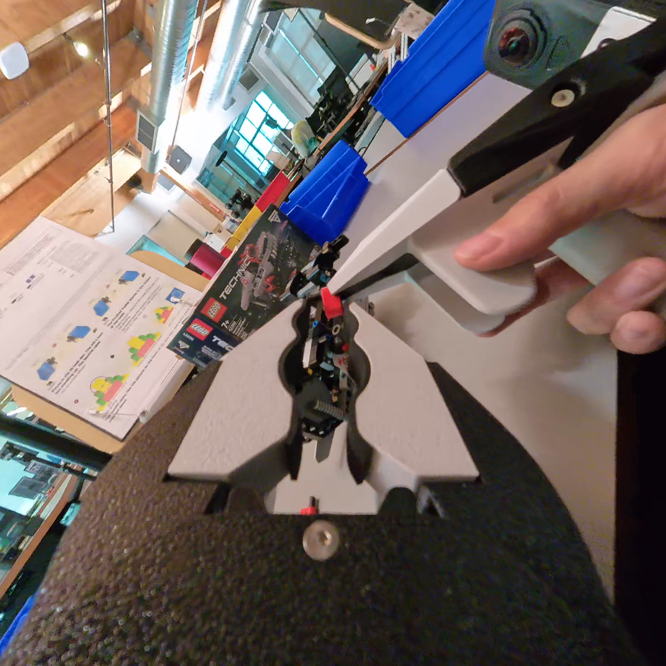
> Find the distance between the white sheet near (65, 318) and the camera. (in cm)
~51.8 centimetres
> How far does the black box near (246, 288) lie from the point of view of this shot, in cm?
~49.4 centimetres
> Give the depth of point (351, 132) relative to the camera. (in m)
~3.408 metres
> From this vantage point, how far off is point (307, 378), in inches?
~8.1 inches
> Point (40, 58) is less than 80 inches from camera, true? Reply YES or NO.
NO
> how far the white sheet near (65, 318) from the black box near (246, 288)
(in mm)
~338 millimetres
